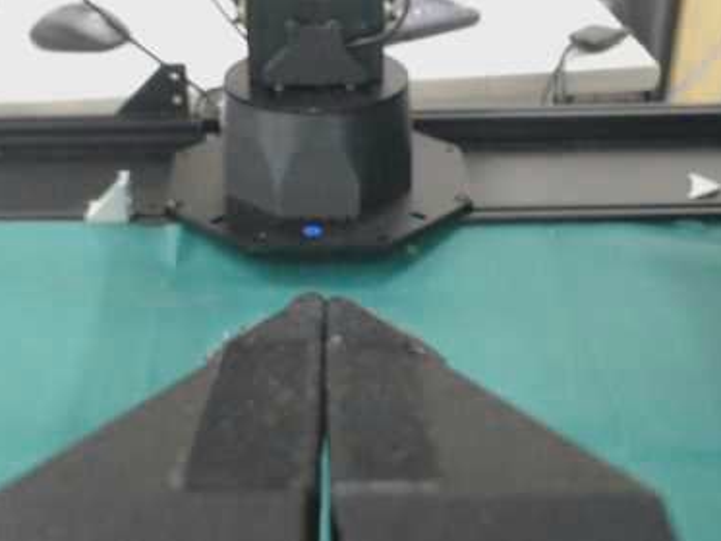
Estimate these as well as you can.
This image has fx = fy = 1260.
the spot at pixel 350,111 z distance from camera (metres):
0.741
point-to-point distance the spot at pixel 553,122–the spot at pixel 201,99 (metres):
0.273
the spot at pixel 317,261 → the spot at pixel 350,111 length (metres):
0.100
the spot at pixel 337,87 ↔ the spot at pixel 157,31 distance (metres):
0.482
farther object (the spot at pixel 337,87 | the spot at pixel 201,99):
spot at pixel 201,99
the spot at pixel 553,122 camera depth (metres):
0.959
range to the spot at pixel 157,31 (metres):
1.184
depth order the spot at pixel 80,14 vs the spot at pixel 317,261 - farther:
spot at pixel 80,14
